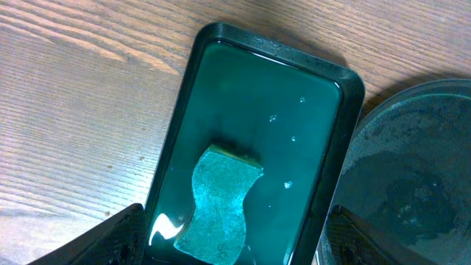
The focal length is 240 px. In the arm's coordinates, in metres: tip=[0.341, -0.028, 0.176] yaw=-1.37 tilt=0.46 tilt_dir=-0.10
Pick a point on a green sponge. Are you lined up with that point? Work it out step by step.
Green sponge: pixel (226, 173)
Spot straight below the gripper: (214, 162)
Error right in the picture: about 0.012 m
Error up in the picture: about -0.012 m
Picture right, in the arm's axes = (cos(yaw), sin(yaw)) = (cos(-1.37), sin(-1.37)) = (0.199, -0.980)
Picture up, in the arm's axes = (-sin(yaw), cos(yaw)) = (0.980, 0.199)
Move = error right * picture right + error up * picture up = 0.012 * (0.199, -0.980) + (-0.012) * (0.980, 0.199) = (-0.009, -0.014) m
Goal = tip + move = (0.341, -0.028) + (-0.009, -0.014) = (0.332, -0.042) m
Distance to move = sqrt((-0.009)^2 + (-0.014)^2) = 0.017 m
Lined up (within 0.02 m)? 0.017 < 0.02, so yes
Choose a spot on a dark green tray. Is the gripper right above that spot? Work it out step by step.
Dark green tray: pixel (268, 101)
Spot straight below the gripper: (214, 162)
Error right in the picture: about 0.065 m
Error up in the picture: about 0.067 m
Picture right, in the arm's axes = (cos(yaw), sin(yaw)) = (cos(-1.37), sin(-1.37)) = (0.199, -0.980)
Picture up, in the arm's axes = (-sin(yaw), cos(yaw)) = (0.980, 0.199)
Move = error right * picture right + error up * picture up = 0.065 * (0.199, -0.980) + 0.067 * (0.980, 0.199) = (0.079, -0.050) m
Goal = tip + move = (0.341, -0.028) + (0.079, -0.050) = (0.420, -0.078) m
Distance to move = sqrt(0.079^2 + (-0.050)^2) = 0.093 m
Lined up (within 0.02 m)? 0.093 >= 0.02, so no
